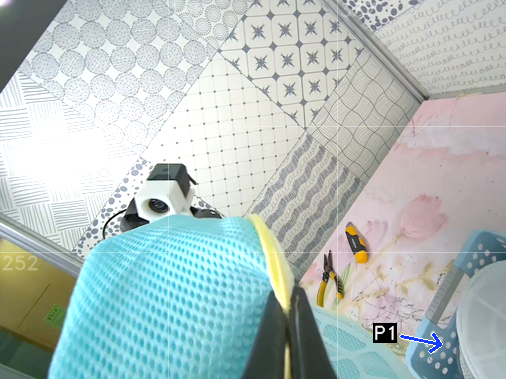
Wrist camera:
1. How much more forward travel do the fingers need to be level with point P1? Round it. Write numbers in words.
Fourteen centimetres.
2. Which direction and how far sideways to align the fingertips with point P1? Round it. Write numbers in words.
Right by twenty-two centimetres.
